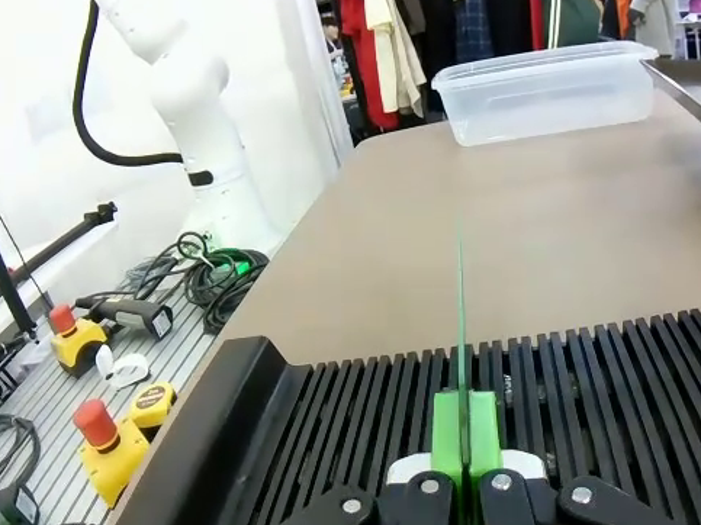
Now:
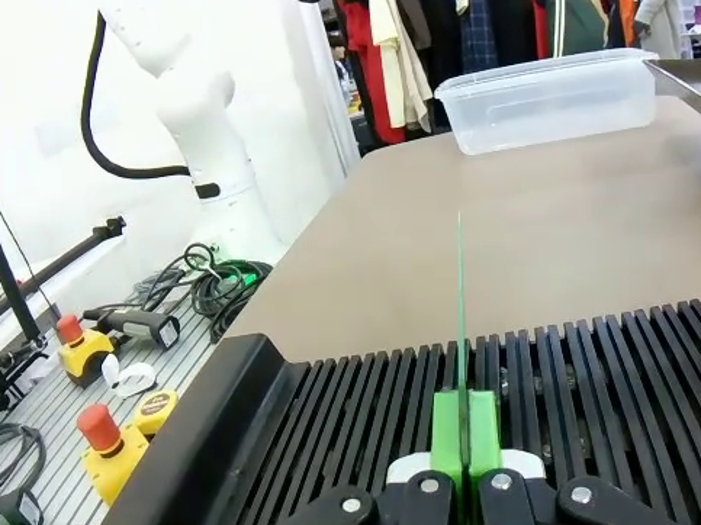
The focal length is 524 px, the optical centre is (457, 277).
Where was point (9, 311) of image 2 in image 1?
[0, 299]
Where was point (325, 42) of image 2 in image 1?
[319, 27]
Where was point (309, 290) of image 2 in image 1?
[307, 286]
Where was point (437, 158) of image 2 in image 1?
[432, 150]
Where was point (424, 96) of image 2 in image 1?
[417, 81]
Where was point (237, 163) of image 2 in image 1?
[230, 150]
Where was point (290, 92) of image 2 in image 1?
[283, 76]
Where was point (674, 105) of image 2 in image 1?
[670, 103]
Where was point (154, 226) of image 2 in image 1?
[146, 212]
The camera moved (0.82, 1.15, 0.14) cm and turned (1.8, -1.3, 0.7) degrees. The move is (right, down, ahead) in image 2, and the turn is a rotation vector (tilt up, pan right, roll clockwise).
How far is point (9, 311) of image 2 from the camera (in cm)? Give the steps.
Same point in image 1: (0, 299)
Lens distortion: too large to triangulate
Estimated depth ≈ 76.1 cm
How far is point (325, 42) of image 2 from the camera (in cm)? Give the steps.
Same point in image 1: (319, 27)
Lens distortion: too large to triangulate
Estimated depth ≈ 210.6 cm
